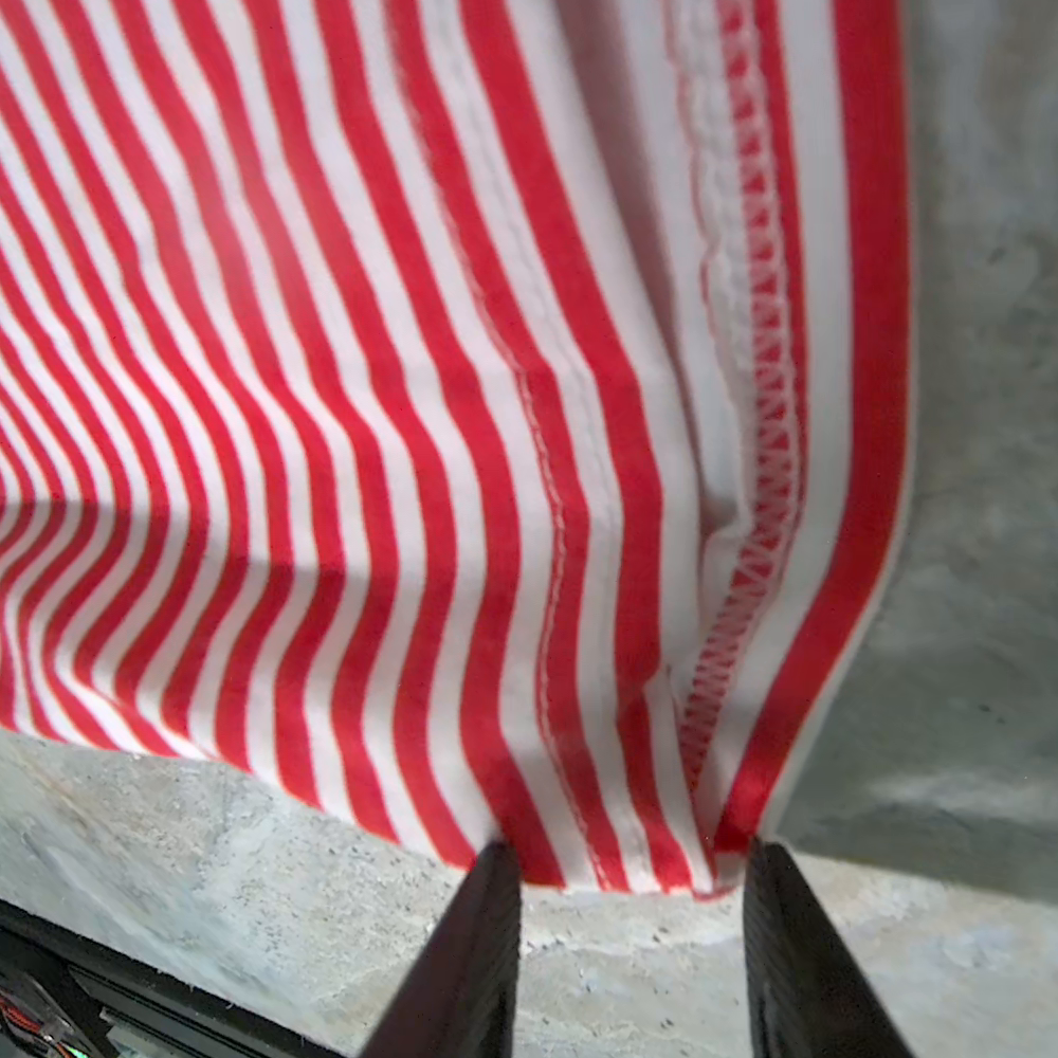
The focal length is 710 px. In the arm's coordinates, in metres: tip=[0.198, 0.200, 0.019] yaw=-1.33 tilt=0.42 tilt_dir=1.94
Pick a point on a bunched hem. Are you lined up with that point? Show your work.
Bunched hem: at (729, 510)
Where the gripper would land: (626, 868)
Error right in the image ≈ 0.008 m
Error up in the image ≈ 0.050 m
Image right, in the arm's axes = (cos(yaw), sin(yaw)) = (cos(-1.33), sin(-1.33)) = (0.238, -0.971)
Image up, in the arm's axes = (-sin(yaw), cos(yaw)) = (0.971, 0.238)
Move = error right * image right + error up * image up = 0.008 * (0.238, -0.971) + 0.050 * (0.971, 0.238) = (0.050, 0.004) m
New position = tip + move = (0.198, 0.200) + (0.050, 0.004) = (0.248, 0.204) m
Distance to move = sqrt(0.050^2 + 0.004^2) = 0.050 m
Lined up (within 0.02 m)? 0.050 >= 0.02, so no
